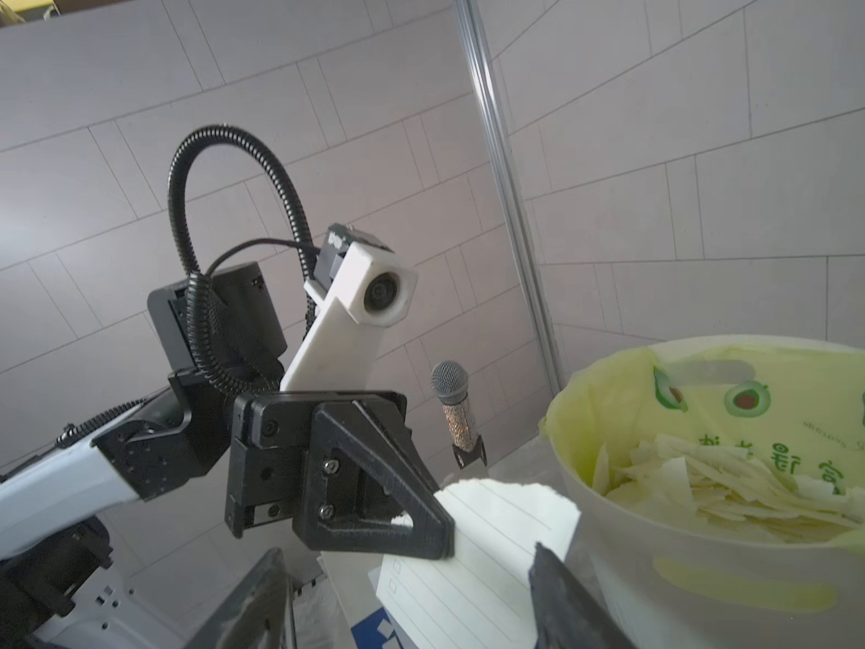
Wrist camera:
<question>if the hand moves 1 cm straight ahead, does it still fall short of the lined receipt slip seen at x=458, y=602
Format: JSON</question>
<answer>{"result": true}</answer>
<question>Report the horizontal and vertical correction that brings the gripper in line with the lined receipt slip seen at x=458, y=602. Report lengths in cm. Round it. Format: JSON Use signs: + is right and down.</question>
<answer>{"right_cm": 2, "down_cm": 7}</answer>
<question>What's the lateral misalignment of the silver-headed microphone seen at x=447, y=377 relative to the jaws (cm)? Round it. Format: JSON Use signs: + is right.</question>
<answer>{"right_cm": 5}</answer>
